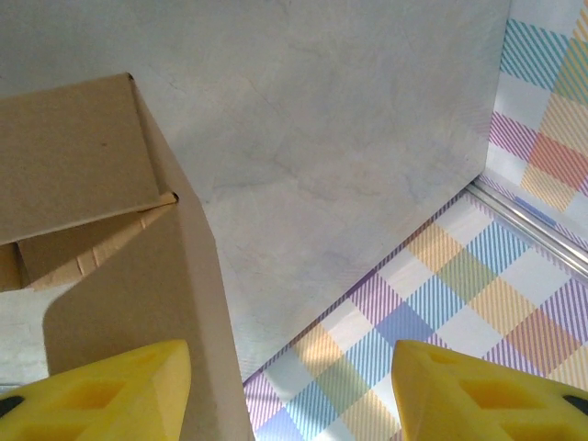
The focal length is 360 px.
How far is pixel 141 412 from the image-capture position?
6.5cm

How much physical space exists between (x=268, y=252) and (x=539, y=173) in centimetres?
50.4

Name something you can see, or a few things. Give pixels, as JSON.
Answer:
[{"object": "box side panel", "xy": [184, 303]}]

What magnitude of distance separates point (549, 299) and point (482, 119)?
1.251ft

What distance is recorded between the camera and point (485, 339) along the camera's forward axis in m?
0.71

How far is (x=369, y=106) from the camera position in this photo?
16.15 inches

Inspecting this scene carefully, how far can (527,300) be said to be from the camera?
0.71 m

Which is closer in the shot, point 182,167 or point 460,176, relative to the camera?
point 182,167

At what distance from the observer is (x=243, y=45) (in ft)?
0.91

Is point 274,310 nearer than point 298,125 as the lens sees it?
No

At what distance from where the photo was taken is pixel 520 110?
1.820ft

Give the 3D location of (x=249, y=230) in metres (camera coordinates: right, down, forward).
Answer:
(-0.047, 0.010, 0.432)

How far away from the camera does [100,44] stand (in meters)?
0.22

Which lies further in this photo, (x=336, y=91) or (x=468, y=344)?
(x=468, y=344)

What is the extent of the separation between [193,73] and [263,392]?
0.74 meters

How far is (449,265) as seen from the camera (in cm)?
78.9

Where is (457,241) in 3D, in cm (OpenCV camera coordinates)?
(37.8, 4.3, 80.3)

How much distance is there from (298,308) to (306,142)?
1.241ft
